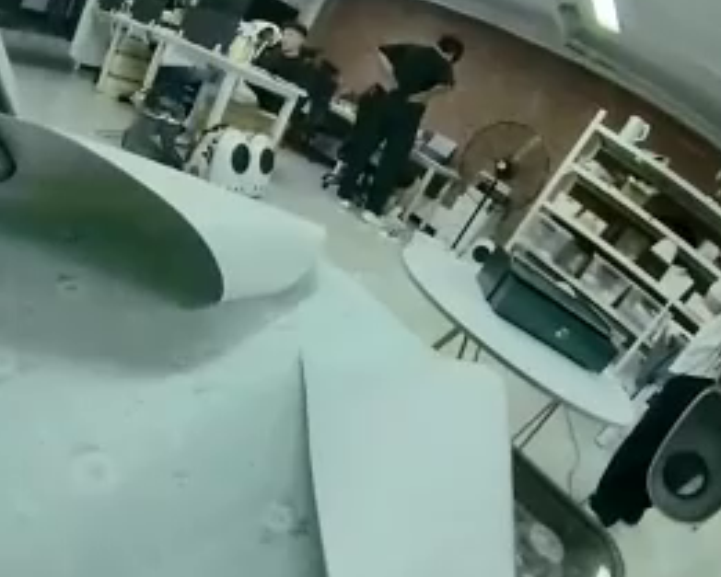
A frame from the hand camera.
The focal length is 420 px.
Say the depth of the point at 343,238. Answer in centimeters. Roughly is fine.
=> It's 313 cm away.
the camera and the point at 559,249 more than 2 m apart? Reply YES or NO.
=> YES
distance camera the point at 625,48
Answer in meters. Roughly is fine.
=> Estimated at 3.63 m.
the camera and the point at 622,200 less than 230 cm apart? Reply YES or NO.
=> NO
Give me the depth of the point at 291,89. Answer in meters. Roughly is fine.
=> Depth: 2.84 m.
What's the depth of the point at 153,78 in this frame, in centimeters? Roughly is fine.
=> 318 cm.
